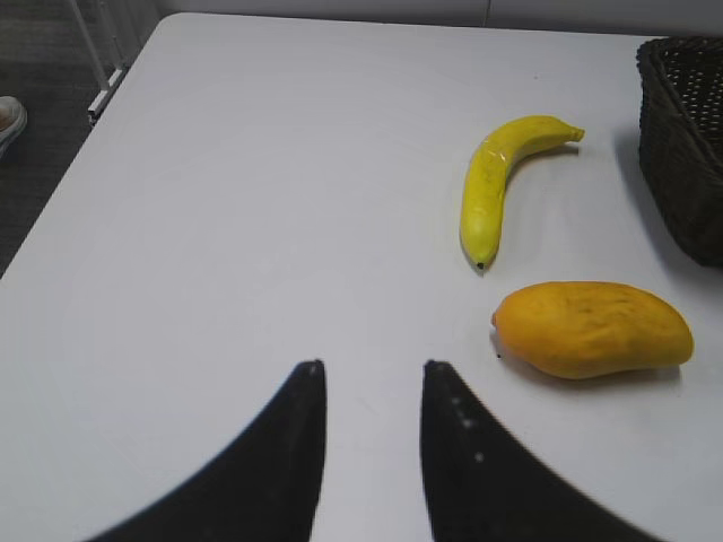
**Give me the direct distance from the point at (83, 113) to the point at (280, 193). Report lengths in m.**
1.515

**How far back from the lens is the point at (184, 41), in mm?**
604

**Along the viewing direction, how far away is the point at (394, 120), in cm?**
51.0

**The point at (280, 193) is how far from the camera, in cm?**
45.5

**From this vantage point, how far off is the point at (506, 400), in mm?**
340

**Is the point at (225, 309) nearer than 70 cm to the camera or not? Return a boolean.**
True

